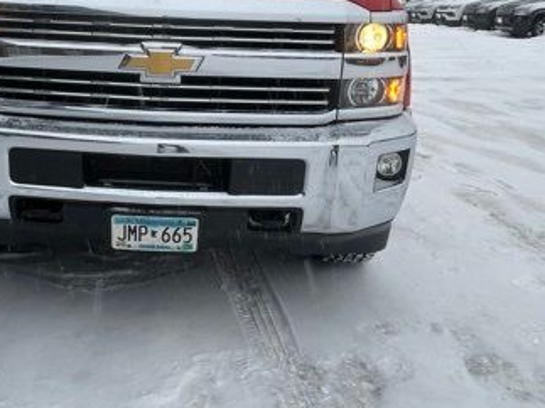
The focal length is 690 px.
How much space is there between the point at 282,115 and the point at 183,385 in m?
1.08

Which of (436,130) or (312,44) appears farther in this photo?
(436,130)

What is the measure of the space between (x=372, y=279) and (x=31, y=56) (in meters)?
2.00

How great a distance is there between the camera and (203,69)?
2591 mm

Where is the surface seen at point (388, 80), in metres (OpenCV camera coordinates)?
(0.48, -0.51, 2.91)

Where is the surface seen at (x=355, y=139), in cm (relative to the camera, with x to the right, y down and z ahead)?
(32, -26, 275)

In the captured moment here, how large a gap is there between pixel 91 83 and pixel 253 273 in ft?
4.56

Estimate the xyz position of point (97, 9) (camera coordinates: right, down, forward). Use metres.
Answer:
(-0.65, -0.73, 2.48)

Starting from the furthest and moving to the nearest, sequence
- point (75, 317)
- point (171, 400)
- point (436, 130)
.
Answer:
1. point (436, 130)
2. point (75, 317)
3. point (171, 400)

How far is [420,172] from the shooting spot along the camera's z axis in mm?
5722

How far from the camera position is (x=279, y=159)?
265 centimetres

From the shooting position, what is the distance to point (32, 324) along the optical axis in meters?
2.84

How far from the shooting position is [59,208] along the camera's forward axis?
2.64 m

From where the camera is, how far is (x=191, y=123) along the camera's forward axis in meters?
2.66

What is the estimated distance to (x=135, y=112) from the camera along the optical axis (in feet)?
8.53

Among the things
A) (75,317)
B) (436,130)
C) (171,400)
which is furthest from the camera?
(436,130)

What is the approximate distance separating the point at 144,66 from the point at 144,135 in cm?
26

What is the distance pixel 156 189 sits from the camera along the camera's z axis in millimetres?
2640

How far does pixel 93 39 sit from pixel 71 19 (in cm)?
12

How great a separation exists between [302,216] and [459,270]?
4.53ft

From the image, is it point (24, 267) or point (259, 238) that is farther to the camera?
point (24, 267)

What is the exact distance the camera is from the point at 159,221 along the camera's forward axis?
265 centimetres

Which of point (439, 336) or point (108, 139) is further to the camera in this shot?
point (439, 336)
